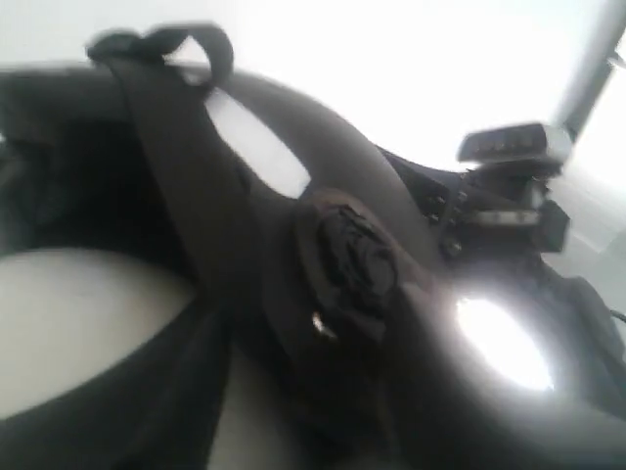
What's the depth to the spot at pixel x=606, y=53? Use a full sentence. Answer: The camera is separated from the spot at pixel x=606, y=53 by 259 cm.
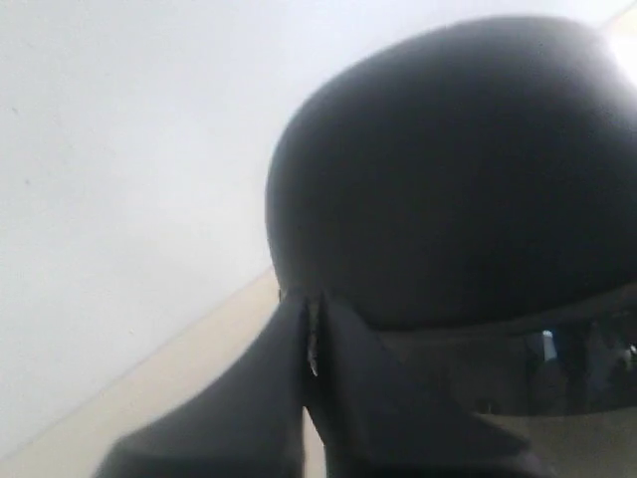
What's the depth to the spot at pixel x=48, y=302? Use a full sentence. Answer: The camera is separated from the spot at pixel x=48, y=302 by 57 cm.
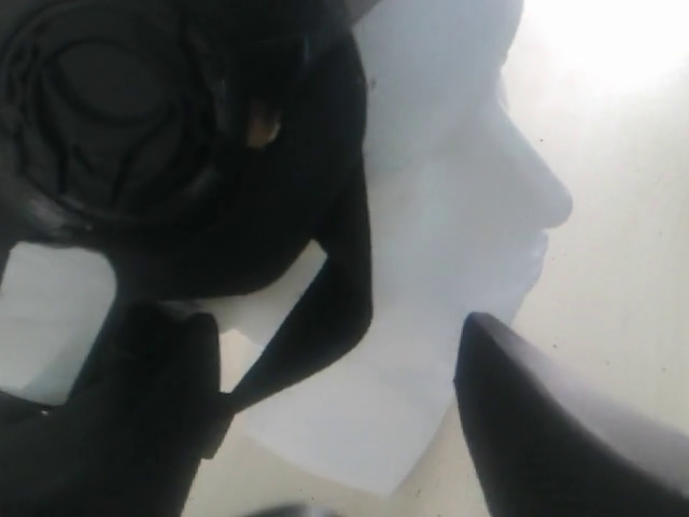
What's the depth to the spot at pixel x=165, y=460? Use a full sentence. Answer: The camera is separated from the spot at pixel x=165, y=460 by 9 cm.
